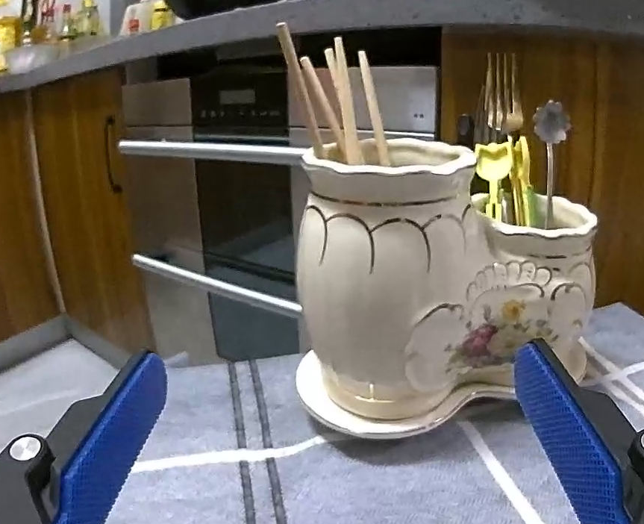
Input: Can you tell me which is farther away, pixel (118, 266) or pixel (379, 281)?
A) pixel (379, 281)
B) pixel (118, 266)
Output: B
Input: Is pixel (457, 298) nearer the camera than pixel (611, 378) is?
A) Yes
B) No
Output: A
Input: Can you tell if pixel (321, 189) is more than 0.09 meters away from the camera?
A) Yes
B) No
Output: A
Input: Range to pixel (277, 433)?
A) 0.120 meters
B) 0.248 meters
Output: B
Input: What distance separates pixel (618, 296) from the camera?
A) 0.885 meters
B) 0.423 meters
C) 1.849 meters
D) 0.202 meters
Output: B
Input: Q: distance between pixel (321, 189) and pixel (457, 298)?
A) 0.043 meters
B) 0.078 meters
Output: B
